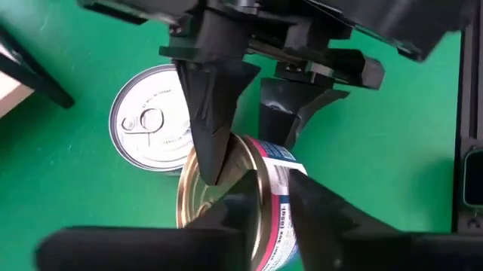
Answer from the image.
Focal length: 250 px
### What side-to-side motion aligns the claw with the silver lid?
8 centimetres to the left

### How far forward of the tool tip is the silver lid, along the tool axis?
7 centimetres

